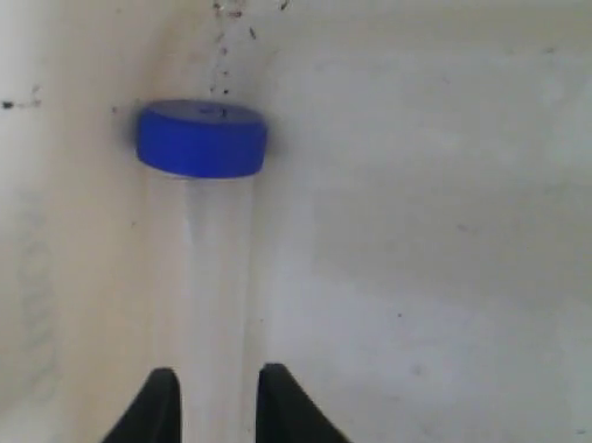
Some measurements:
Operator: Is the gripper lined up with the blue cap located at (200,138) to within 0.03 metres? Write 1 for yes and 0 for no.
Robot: 0
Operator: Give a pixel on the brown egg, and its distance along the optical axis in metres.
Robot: not found
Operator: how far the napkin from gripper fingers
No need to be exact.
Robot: not found
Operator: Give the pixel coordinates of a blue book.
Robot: not visible
